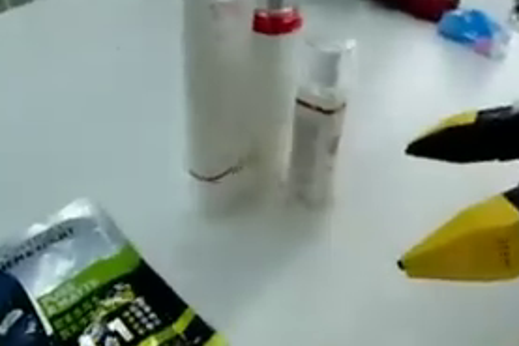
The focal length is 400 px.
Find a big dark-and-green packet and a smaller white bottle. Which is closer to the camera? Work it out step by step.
Big dark-and-green packet: pixel (64, 294), depth ≈ 20.0 cm
Smaller white bottle: pixel (323, 88), depth ≈ 23.4 cm
Depths: 20.0 < 23.4
Answer: big dark-and-green packet
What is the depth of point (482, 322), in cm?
22.9
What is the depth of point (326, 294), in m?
0.23
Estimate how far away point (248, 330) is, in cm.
21.0
